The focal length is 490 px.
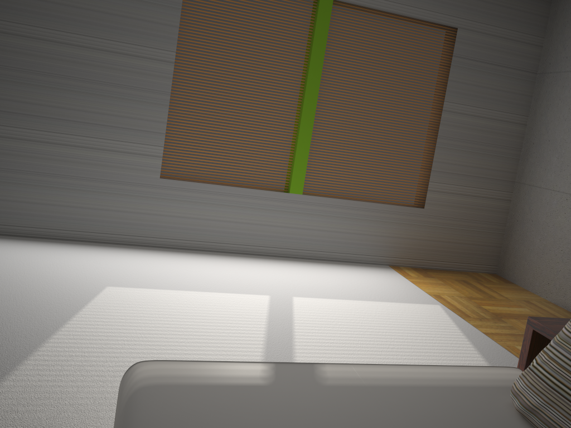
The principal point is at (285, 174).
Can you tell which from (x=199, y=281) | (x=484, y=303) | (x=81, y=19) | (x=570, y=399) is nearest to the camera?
(x=570, y=399)

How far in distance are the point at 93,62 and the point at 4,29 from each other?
0.73m

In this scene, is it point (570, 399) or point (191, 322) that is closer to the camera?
point (570, 399)

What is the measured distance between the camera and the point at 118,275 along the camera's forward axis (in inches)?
150

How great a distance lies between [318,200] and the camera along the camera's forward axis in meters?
5.02

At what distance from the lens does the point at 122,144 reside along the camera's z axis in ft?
14.7

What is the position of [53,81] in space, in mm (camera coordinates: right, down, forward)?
(-2005, -808, 4255)

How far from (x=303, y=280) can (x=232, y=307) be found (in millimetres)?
1020

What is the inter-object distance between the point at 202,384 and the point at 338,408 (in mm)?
427

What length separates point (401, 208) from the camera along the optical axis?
527 cm

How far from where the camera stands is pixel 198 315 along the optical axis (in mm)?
3299

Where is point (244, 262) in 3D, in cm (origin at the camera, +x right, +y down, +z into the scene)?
(-39, 83, 463)

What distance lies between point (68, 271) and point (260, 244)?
184cm

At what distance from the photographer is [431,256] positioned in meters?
5.45

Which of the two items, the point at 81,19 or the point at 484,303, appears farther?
the point at 484,303

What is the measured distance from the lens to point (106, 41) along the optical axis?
14.2 feet

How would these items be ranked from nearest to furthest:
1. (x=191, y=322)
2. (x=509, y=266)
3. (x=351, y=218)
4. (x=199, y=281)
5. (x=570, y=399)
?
1. (x=570, y=399)
2. (x=191, y=322)
3. (x=199, y=281)
4. (x=351, y=218)
5. (x=509, y=266)

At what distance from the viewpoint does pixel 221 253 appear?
190 inches

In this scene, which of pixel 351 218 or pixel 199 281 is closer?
pixel 199 281

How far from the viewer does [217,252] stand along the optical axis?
4836 millimetres

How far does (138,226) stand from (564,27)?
4.79m

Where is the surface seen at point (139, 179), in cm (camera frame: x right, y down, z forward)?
(-135, 5, 455)

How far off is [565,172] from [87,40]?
4704 mm
